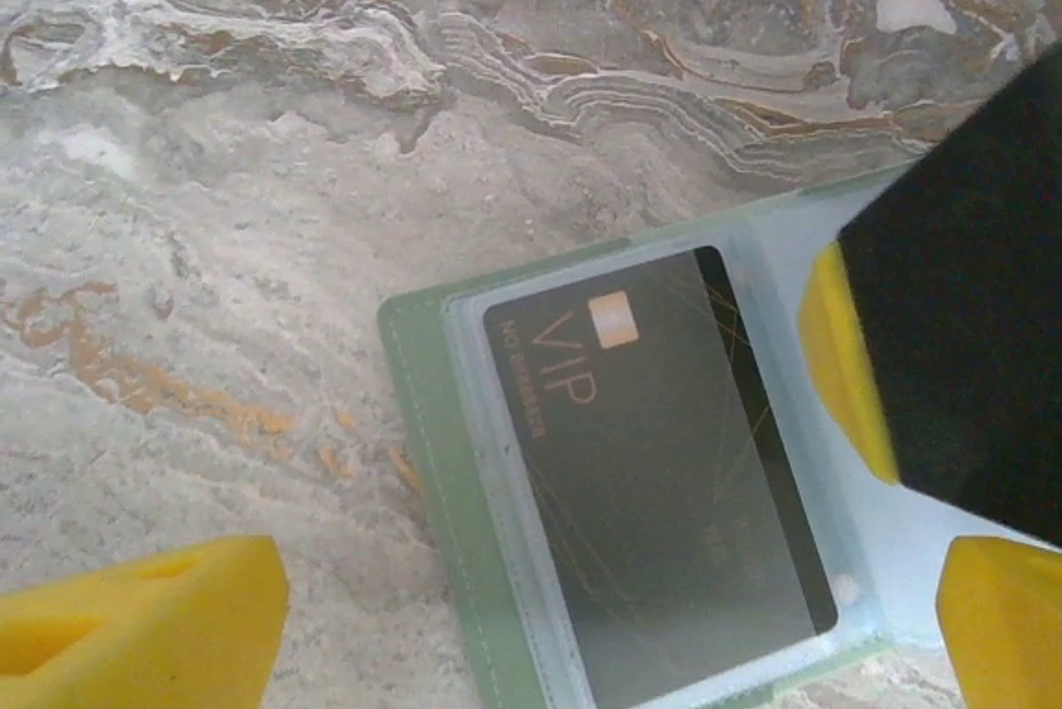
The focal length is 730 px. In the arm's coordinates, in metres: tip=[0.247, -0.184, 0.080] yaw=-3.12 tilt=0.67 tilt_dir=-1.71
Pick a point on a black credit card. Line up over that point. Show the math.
Black credit card: pixel (689, 567)
Spot straight below the gripper: (577, 534)
Offset right in the image ≈ 0.023 m
Offset up in the image ≈ -0.007 m
Image right, in the arm's axes = (cos(yaw), sin(yaw)) = (cos(-3.12), sin(-3.12)) = (-1.000, -0.022)
Image up, in the arm's axes = (-sin(yaw), cos(yaw)) = (0.022, -1.000)
Move = offset right · image right + offset up · image up = 0.023 · (-1.000, -0.022) + (-0.007) · (0.022, -1.000) = (-0.023, 0.006) m
Target = tip + move = (0.247, -0.184) + (-0.023, 0.006) = (0.224, -0.178) m
Distance to move = √((-0.023)² + 0.006²) = 0.024 m
Lined up already (within 0.02 m)? 0.024 ≥ 0.02, so no
